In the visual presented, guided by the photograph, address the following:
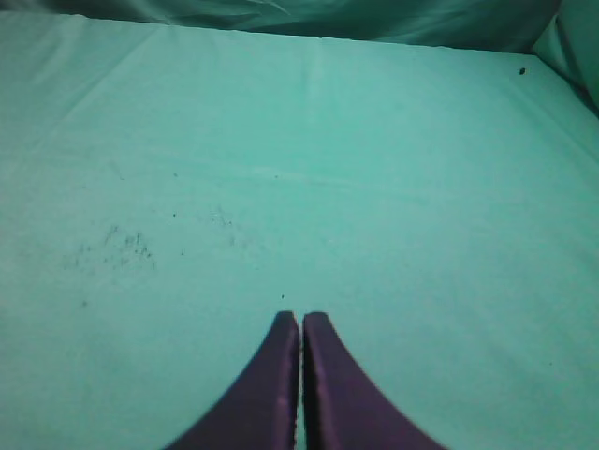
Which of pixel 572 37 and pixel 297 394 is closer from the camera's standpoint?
pixel 297 394

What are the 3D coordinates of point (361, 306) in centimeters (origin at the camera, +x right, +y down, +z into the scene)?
(3.8, 6.2, 29.2)

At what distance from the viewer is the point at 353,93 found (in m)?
0.53

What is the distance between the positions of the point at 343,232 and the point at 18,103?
379mm

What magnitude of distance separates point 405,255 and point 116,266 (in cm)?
20.0

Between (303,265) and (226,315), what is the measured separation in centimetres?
6.5

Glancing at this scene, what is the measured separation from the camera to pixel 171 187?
38.2 cm

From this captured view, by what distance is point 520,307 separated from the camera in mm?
295

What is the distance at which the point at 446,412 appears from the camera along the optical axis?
0.24m

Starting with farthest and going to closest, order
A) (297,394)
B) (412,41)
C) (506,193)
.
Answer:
(412,41) → (506,193) → (297,394)

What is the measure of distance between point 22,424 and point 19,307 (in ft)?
0.26

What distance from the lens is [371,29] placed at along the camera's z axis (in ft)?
2.24

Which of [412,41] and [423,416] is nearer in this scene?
[423,416]

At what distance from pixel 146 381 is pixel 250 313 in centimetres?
6.9

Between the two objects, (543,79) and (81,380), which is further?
(543,79)

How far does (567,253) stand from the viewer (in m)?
0.34

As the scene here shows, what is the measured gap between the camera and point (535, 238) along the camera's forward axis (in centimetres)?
34.8

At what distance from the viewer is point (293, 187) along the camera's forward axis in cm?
38.8

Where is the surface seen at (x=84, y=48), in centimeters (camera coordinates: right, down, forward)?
(-28.5, -21.1, 61.0)

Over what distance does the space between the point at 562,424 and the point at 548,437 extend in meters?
0.01

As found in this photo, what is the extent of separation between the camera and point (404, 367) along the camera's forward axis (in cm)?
26.0

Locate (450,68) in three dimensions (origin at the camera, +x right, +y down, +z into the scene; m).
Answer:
(0.193, -0.180, 0.598)

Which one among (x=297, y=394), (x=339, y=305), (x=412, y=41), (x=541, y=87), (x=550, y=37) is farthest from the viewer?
(x=412, y=41)
